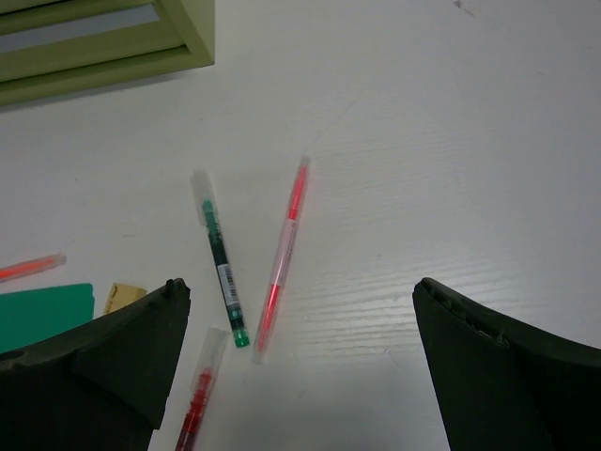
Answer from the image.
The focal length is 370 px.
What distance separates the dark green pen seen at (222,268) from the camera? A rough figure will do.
Approx. 26 cm.
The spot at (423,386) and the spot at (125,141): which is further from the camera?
The spot at (125,141).
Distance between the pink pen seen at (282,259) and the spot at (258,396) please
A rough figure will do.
Approx. 9 cm.
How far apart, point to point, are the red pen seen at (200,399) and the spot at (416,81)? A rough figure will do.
Approx. 28 cm.
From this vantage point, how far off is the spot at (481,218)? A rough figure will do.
Approx. 25 cm.
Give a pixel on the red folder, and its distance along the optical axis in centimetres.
Not in the image.
